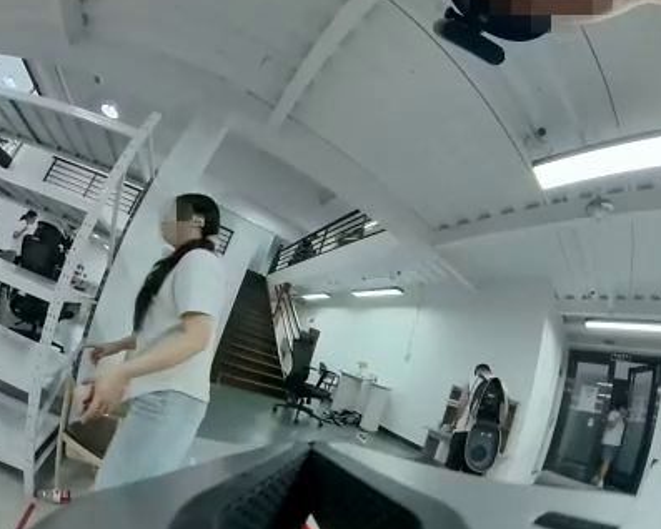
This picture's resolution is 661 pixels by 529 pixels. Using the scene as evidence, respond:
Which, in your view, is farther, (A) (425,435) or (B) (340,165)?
(A) (425,435)

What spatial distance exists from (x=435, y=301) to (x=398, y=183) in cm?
202.7

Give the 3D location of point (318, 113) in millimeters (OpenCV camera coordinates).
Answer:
(-72, -1157, 1857)

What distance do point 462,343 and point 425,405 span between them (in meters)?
0.941

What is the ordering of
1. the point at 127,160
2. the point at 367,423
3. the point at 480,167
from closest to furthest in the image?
1. the point at 127,160
2. the point at 480,167
3. the point at 367,423

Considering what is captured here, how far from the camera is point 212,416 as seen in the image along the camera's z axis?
1766mm

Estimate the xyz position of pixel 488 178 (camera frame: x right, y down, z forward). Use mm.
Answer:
(1240, -718, 1858)

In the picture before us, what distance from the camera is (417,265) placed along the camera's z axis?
11.391 feet

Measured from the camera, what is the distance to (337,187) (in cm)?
217.4

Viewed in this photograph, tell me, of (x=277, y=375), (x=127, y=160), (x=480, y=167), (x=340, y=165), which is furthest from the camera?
(x=277, y=375)

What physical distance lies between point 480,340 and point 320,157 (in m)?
2.722

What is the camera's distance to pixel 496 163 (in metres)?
1.705

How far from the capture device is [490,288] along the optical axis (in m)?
3.025

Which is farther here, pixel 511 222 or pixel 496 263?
pixel 496 263

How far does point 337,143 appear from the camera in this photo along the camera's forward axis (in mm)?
2093

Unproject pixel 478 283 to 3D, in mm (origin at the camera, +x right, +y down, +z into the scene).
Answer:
(2012, 192, 3195)

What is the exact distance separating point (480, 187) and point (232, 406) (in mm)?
3144

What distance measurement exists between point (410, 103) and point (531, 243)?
70.81 inches

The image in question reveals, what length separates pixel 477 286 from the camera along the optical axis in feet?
10.447

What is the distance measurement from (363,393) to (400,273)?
194.3cm

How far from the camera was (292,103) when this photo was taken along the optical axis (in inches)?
64.85

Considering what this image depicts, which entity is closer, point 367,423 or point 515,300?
point 515,300

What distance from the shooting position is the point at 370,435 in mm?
2759
